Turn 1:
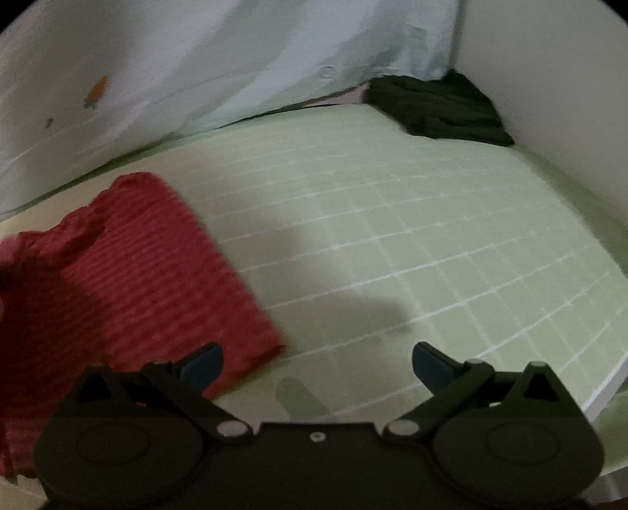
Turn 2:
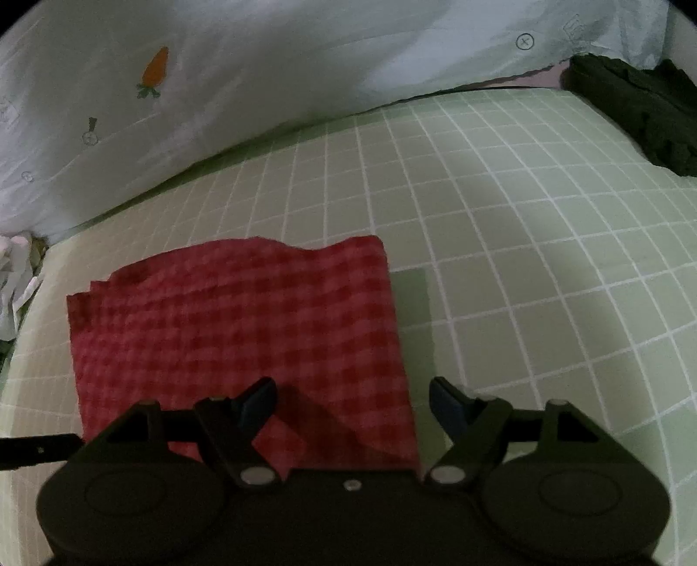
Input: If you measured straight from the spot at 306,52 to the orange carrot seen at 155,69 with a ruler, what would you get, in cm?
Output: 17.6
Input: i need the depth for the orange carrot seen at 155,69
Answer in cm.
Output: 24.6
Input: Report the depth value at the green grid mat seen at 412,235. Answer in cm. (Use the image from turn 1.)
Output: 26.8
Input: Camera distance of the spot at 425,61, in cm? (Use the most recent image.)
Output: 31.1
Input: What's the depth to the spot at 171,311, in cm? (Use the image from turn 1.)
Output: 21.4
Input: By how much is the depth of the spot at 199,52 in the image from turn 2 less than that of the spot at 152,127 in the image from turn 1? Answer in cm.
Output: 20.3
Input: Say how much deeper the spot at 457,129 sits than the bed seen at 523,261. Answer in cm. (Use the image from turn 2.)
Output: 11.5
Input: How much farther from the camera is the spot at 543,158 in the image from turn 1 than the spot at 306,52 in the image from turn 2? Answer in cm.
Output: 11.0
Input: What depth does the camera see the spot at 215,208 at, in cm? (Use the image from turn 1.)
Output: 31.9
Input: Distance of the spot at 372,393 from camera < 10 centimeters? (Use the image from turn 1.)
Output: no
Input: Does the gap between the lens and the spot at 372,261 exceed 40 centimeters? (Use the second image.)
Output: no
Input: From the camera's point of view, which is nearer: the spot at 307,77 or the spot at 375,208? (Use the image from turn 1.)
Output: spot at 375,208
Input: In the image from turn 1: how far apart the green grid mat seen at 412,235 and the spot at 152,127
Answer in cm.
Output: 50.9
